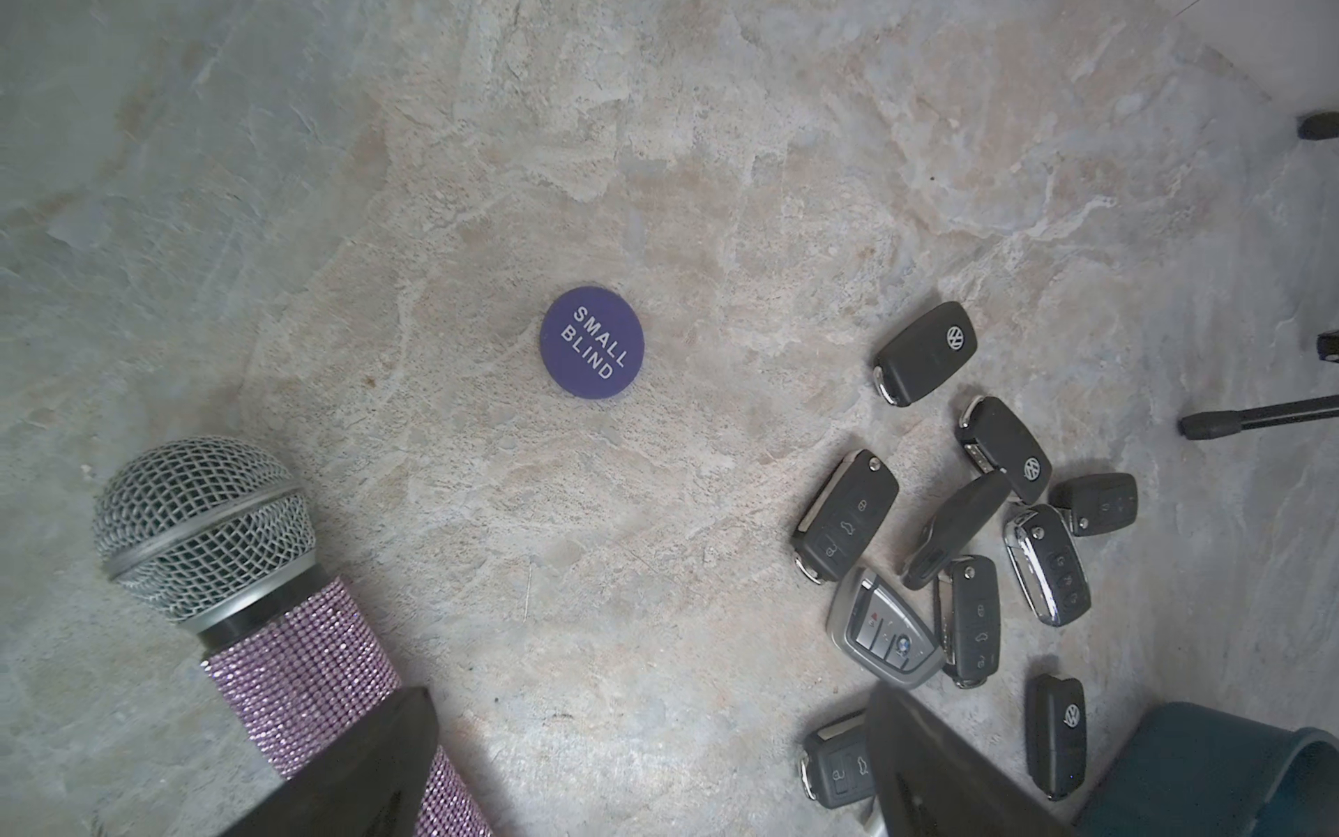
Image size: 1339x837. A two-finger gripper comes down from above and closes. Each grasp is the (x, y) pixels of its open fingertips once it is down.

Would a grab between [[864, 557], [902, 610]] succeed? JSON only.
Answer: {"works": false, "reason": "slips"}

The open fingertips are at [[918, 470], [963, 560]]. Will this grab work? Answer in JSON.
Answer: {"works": true}

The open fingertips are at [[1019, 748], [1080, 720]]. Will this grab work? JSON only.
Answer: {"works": true}

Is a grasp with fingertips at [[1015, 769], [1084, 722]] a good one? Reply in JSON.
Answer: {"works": true}

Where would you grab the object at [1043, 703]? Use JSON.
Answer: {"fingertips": [[1002, 748], [1093, 709]]}

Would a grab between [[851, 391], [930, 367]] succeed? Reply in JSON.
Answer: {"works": false, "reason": "finger_hits_object"}

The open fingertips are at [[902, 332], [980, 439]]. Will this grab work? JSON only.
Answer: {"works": false, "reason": "finger_hits_object"}

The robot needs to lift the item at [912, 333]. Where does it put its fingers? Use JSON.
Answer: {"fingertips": [[891, 310], [937, 400]]}

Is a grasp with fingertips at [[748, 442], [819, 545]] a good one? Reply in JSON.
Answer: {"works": false, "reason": "finger_hits_object"}

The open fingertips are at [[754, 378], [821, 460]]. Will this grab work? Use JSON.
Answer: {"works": false, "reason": "misses"}

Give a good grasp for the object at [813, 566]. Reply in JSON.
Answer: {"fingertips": [[776, 576], [894, 464]]}

